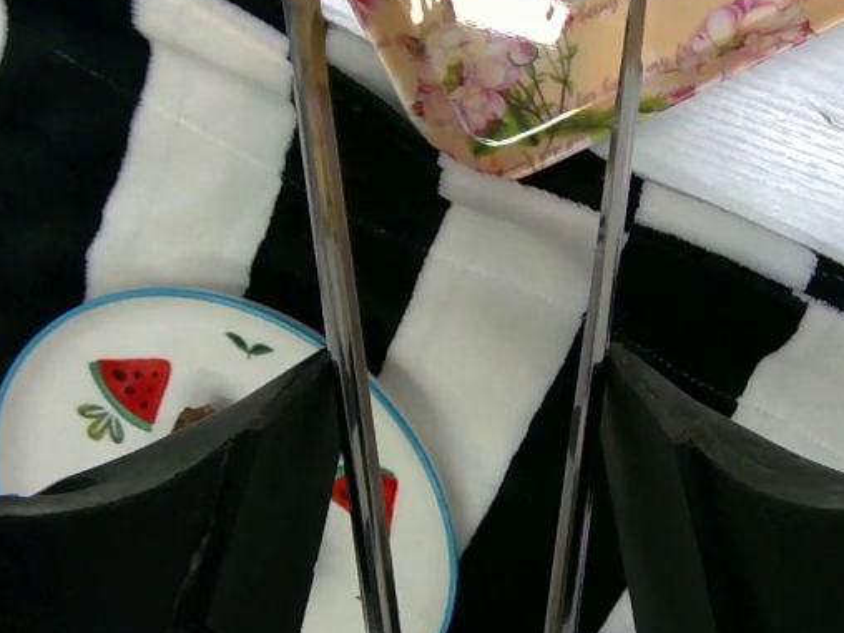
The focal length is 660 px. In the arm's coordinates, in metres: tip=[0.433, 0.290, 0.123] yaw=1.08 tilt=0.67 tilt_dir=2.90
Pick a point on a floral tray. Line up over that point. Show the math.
Floral tray: pixel (497, 30)
Spot straight below the gripper: (525, 279)
Gap right in the picture ≈ -0.008 m
Gap up in the picture ≈ 0.080 m
Picture right, in the arm's axes = (cos(yaw), sin(yaw)) = (cos(1.08), sin(1.08)) = (0.471, 0.882)
Picture up, in the arm's axes = (-sin(yaw), cos(yaw)) = (-0.882, 0.471)
Move = gap right × picture right + gap up × picture up = -0.008 × (0.471, 0.882) + 0.080 × (-0.882, 0.471) = (-0.074, 0.031) m
Goal = tip + move = (0.433, 0.290) + (-0.074, 0.031) = (0.359, 0.321) m
Distance to move = √((-0.074)² + 0.031²) = 0.080 m
Lined up before moving (within 0.02 m)? 0.080 ≥ 0.02, so no
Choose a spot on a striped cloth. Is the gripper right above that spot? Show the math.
Striped cloth: pixel (132, 158)
Spot straight below the gripper: (525, 279)
Gap right in the picture ≈ -0.143 m
Gap up in the picture ≈ 0.041 m
Picture right, in the arm's axes = (cos(yaw), sin(yaw)) = (cos(1.08), sin(1.08)) = (0.471, 0.882)
Picture up, in the arm's axes = (-sin(yaw), cos(yaw)) = (-0.882, 0.471)
Move = gap right × picture right + gap up × picture up = -0.143 × (0.471, 0.882) + 0.041 × (-0.882, 0.471) = (-0.104, -0.107) m
Goal = tip + move = (0.433, 0.290) + (-0.104, -0.107) = (0.329, 0.183) m
Distance to move = √((-0.104)² + (-0.107)²) = 0.149 m
Lined up (within 0.02 m)? 0.149 ≥ 0.02, so no
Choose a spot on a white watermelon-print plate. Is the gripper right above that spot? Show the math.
White watermelon-print plate: pixel (102, 384)
Spot straight below the gripper: (525, 279)
Gap right in the picture ≈ -0.175 m
Gap up in the picture ≈ -0.050 m
Picture right, in the arm's axes = (cos(yaw), sin(yaw)) = (cos(1.08), sin(1.08)) = (0.471, 0.882)
Picture up, in the arm's axes = (-sin(yaw), cos(yaw)) = (-0.882, 0.471)
Move = gap right × picture right + gap up × picture up = -0.175 × (0.471, 0.882) + (-0.050) × (-0.882, 0.471) = (-0.038, -0.178) m
Goal = tip + move = (0.433, 0.290) + (-0.038, -0.178) = (0.395, 0.112) m
Distance to move = √((-0.038)² + (-0.178)²) = 0.182 m
Lined up (within 0.02 m)? 0.182 ≥ 0.02, so no
